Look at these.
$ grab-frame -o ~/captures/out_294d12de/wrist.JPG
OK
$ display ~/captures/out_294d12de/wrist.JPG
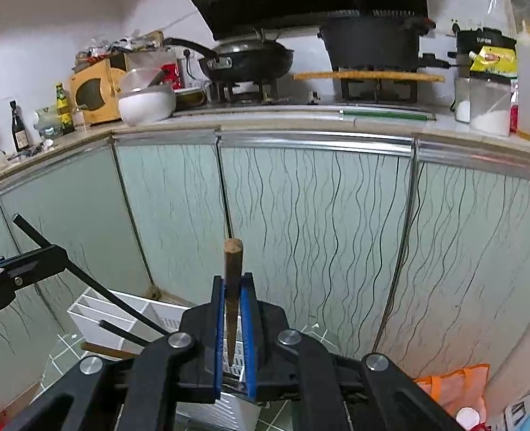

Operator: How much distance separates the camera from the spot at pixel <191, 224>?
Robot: 83.9 centimeters.
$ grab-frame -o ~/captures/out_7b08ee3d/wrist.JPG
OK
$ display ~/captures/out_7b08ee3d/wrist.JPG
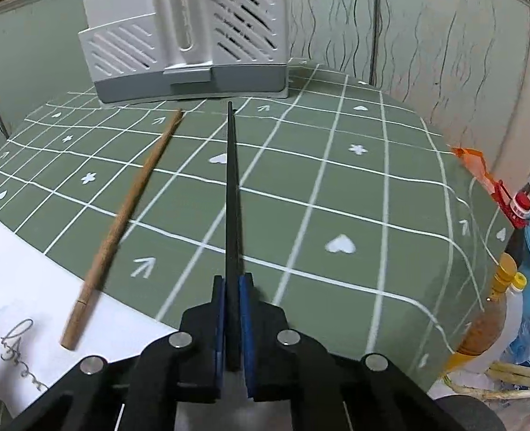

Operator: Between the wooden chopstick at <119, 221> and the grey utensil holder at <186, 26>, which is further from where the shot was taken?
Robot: The grey utensil holder.
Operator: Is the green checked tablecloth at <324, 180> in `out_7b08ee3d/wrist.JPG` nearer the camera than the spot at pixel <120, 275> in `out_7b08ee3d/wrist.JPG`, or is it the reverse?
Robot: The spot at pixel <120, 275> in `out_7b08ee3d/wrist.JPG`.
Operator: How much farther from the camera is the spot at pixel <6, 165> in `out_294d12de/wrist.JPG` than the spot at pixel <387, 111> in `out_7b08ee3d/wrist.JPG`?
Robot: 27.4 centimeters.
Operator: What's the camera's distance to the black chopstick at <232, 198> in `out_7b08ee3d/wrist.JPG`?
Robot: 17.3 centimeters.
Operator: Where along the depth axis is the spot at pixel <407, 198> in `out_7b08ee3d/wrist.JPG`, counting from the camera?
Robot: 17.9 centimeters.
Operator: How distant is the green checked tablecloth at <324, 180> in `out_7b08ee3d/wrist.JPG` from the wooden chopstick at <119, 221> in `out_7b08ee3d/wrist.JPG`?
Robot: 13.8 centimeters.
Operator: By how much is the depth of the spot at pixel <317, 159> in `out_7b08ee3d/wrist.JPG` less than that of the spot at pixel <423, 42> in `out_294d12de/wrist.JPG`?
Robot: 55.6 centimeters.
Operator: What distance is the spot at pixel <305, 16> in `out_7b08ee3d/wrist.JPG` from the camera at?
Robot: 57.1 centimeters.
